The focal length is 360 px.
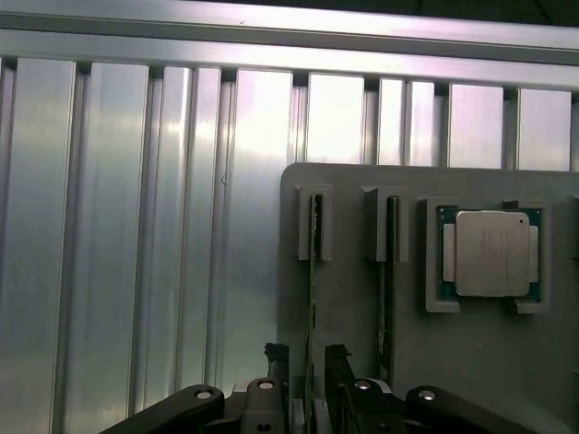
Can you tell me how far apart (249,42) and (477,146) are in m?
0.140

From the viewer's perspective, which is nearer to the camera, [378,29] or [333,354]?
[333,354]

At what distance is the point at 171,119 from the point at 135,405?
15.5cm

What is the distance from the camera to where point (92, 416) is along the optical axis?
189 millimetres

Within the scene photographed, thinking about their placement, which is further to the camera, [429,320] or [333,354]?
[429,320]

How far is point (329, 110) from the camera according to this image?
0.201 meters

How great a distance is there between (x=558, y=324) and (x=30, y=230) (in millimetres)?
286

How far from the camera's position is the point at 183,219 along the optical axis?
0.196 metres

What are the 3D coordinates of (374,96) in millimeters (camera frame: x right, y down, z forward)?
(48, -68, 206)

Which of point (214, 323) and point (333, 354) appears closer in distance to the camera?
point (333, 354)

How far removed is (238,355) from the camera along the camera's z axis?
0.627ft

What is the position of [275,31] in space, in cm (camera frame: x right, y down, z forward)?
(-0.8, -10.3, 20.2)

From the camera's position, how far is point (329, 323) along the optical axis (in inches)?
7.37

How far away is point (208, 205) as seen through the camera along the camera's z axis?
197mm

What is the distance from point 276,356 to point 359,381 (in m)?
0.035

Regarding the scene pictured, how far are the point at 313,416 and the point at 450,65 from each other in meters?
0.202

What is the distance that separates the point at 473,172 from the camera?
0.640ft

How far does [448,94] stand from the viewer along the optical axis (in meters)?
0.205

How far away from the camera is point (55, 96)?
0.196 metres

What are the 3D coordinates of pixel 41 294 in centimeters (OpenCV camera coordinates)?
(-13.2, 4.1, 19.0)
